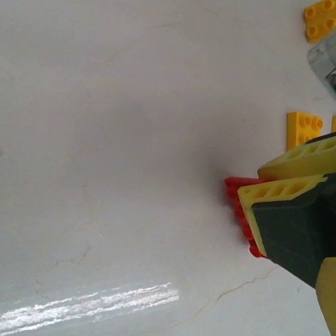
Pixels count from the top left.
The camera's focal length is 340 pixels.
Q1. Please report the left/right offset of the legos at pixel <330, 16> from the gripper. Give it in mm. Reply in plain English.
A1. Measured left/right from the fingertips, the legos at pixel <330, 16> sits 152 millimetres to the right.

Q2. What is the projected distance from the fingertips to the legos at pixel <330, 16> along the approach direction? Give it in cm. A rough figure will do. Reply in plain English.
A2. The fingertips would come level with the legos at pixel <330, 16> after a forward move of 23 centimetres.

